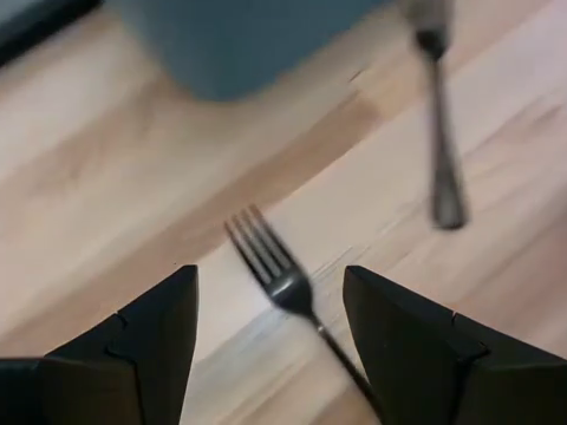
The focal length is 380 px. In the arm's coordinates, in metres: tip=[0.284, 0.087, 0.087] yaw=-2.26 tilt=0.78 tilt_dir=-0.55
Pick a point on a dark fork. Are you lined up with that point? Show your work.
Dark fork: pixel (281, 276)
Going straight down, the gripper lands at: (282, 329)
Gap right in the picture ≈ 0.001 m
Gap up in the picture ≈ 0.028 m
Picture right, in the arm's axes = (cos(yaw), sin(yaw)) = (cos(-2.26), sin(-2.26)) = (-0.636, -0.772)
Picture up, in the arm's axes = (-sin(yaw), cos(yaw)) = (0.772, -0.636)
Move = gap right × picture right + gap up × picture up = 0.001 × (-0.636, -0.772) + 0.028 × (0.772, -0.636) = (0.021, -0.019) m
New position = tip + move = (0.284, 0.087) + (0.021, -0.019) = (0.305, 0.068) m
Length of the move = √(0.021² + (-0.019)²) = 0.028 m
Lined up (within 0.02 m)? 0.028 ≥ 0.02, so no
